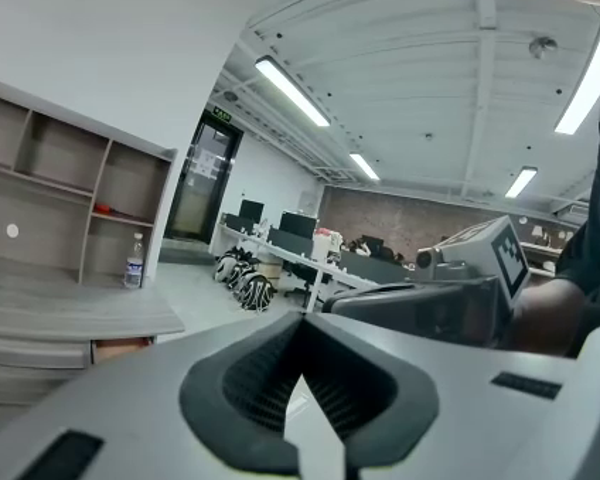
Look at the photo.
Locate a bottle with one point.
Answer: (133, 264)
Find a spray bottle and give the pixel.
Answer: Not in the image.
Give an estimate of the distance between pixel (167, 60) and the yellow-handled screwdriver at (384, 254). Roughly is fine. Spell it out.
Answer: Yellow-handled screwdriver not visible.
